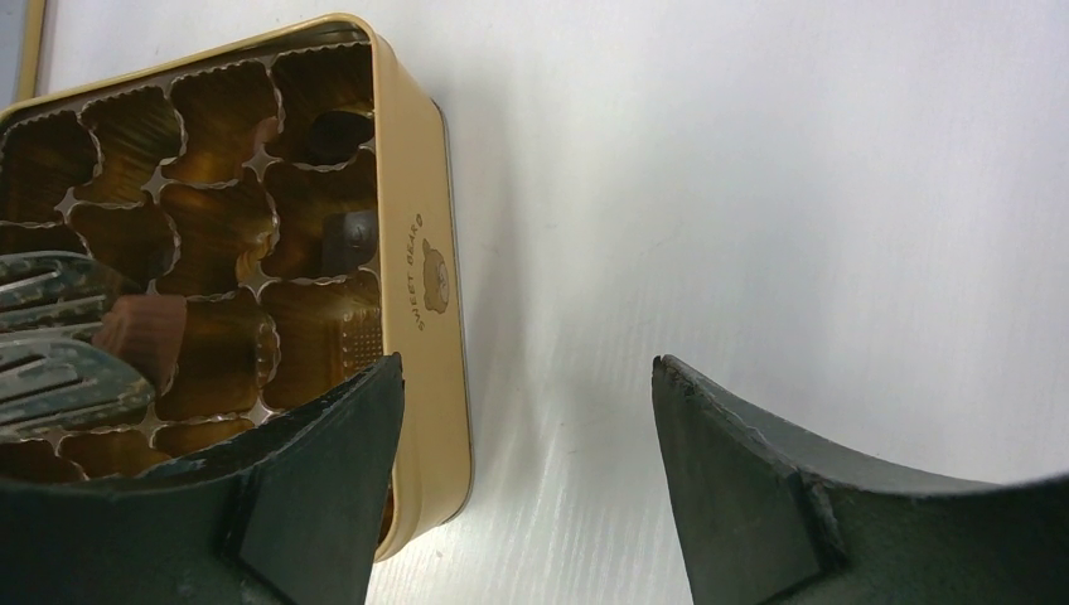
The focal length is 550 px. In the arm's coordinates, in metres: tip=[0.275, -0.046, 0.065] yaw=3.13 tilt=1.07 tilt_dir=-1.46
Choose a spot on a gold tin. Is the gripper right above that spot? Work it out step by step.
Gold tin: pixel (161, 177)
Where the gripper would land: (560, 373)
Gap right in the image ≈ -0.131 m
Gap up in the image ≈ 0.066 m
Image right, in the arm's axes = (cos(yaw), sin(yaw)) = (cos(3.13), sin(3.13)) = (-1.000, 0.012)
Image up, in the arm's axes = (-sin(yaw), cos(yaw)) = (-0.012, -1.000)
Move = gap right · image right + gap up · image up = -0.131 · (-1.000, 0.012) + 0.066 · (-0.012, -1.000) = (0.130, -0.068) m
Goal = tip + move = (0.275, -0.046) + (0.130, -0.068) = (0.405, -0.114) m
Distance to move = √(0.130² + (-0.068)²) = 0.147 m
Lined up (within 0.02 m)? 0.147 ≥ 0.02, so no
